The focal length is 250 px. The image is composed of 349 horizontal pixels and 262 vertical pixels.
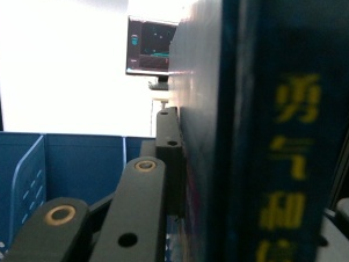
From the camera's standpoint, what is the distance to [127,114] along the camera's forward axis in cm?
169.6

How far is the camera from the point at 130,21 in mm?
1531

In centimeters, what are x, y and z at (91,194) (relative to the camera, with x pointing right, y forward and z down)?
(-9.5, 29.0, 7.3)

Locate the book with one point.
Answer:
[251, 137]

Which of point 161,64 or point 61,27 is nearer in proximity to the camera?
point 61,27

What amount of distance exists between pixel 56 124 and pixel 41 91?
205 millimetres

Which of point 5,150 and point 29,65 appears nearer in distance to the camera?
point 5,150

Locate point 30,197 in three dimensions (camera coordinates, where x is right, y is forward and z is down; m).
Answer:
(-0.129, 0.224, 0.060)

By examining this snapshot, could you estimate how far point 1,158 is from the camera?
0.842ft

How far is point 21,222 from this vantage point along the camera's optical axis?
20.3cm

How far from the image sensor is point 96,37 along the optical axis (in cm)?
147.1

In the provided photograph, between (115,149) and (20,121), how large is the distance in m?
1.387

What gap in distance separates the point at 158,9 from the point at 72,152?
1.600 m

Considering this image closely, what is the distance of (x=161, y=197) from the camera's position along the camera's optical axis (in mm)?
68

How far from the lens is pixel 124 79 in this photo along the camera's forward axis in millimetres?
1614

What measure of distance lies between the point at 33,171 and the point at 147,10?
1.601m

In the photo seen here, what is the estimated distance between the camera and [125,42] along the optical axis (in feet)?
5.108

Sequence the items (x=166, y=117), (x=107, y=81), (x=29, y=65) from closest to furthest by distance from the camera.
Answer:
(x=166, y=117)
(x=29, y=65)
(x=107, y=81)
